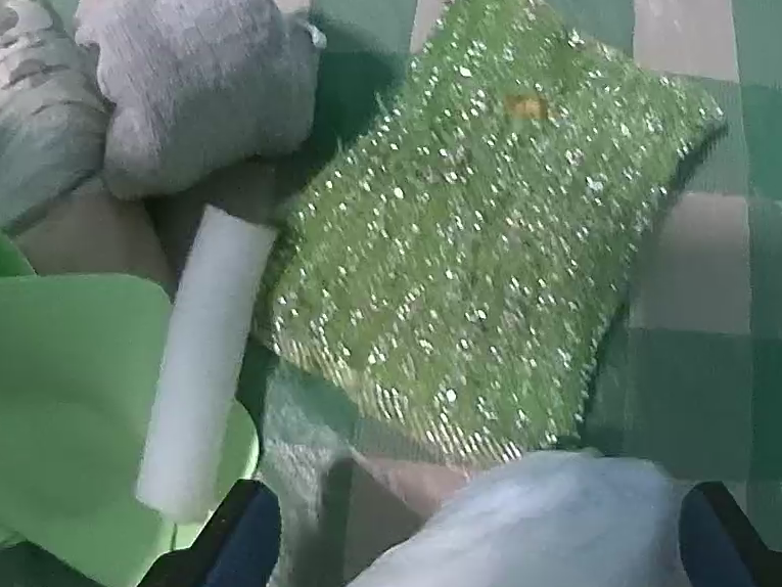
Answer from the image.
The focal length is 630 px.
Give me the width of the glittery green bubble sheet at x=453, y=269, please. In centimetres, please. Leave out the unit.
7.2
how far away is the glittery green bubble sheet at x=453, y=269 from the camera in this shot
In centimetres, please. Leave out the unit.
13.5
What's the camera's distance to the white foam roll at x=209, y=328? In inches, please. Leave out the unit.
5.0
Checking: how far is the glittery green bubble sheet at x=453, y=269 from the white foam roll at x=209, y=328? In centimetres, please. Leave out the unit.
5.5
